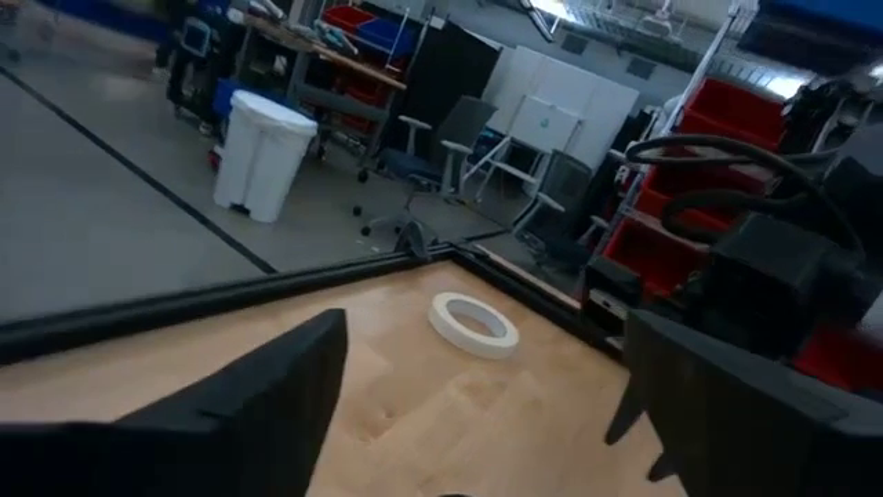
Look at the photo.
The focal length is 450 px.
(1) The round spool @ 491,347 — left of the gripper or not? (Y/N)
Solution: N.
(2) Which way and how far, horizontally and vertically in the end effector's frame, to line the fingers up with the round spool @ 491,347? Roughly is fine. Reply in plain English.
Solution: In the gripper frame, pointing the fingers straight at the round spool @ 491,347 calls for a shift of 4 cm to the right and 21 cm down.
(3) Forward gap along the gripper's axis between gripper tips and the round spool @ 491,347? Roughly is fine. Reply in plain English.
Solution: Measured along the approach axis, the fingertips are short of the round spool @ 491,347 by 34 cm.
